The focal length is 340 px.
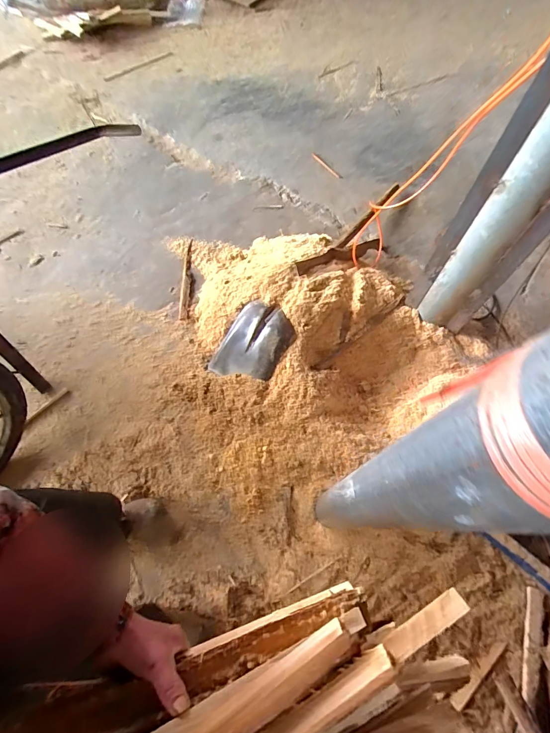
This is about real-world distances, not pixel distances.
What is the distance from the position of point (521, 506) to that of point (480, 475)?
0.086ft

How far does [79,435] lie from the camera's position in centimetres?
127.4

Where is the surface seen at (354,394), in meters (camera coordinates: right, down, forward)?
(0.291, 0.101, 1.256)

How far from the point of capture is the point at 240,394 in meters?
1.247

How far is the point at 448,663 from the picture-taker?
1.726 ft

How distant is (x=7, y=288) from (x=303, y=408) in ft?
4.884

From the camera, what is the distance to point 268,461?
46.23 inches

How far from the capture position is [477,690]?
934mm

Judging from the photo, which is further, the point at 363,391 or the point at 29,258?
the point at 29,258

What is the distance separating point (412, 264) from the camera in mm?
1507

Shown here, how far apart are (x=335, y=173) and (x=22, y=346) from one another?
65.16 inches

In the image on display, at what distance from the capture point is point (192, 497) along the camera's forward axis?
115.9cm

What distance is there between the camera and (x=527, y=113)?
69.5 cm

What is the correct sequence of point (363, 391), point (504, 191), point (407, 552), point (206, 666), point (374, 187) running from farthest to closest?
1. point (374, 187)
2. point (363, 391)
3. point (407, 552)
4. point (504, 191)
5. point (206, 666)

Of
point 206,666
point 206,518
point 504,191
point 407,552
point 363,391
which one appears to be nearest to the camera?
point 206,666

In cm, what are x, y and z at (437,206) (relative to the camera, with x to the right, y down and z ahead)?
(80.5, -79.0, 169.4)

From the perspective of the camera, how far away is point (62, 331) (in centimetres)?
146.6

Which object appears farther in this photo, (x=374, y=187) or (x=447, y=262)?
(x=374, y=187)

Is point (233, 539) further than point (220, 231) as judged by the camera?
No

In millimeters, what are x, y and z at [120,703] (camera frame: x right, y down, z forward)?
(-168, 367, 374)

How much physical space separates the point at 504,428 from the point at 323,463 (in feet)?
3.257

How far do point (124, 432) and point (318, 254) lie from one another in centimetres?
103.0

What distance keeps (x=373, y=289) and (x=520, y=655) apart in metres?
1.179
